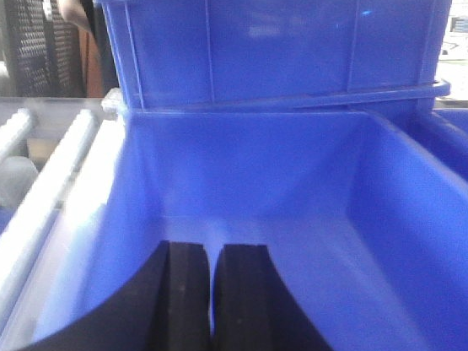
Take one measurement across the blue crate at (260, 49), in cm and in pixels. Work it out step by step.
Actual span: about 43.9 cm
Endpoints: (113, 49), (439, 49)
Span in the image = 439 - 113 = 326 px
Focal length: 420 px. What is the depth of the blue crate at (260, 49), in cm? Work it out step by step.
Distance = focal length * actual span / span in the image = 420 * 43.9 / 326 = 56.6 cm
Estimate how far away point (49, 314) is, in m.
0.245
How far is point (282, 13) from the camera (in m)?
0.535
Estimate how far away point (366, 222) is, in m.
0.571
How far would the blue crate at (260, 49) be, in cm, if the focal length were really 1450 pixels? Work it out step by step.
Distance = focal length * actual span / span in the image = 1450 * 43.9 / 326 = 195.3 cm
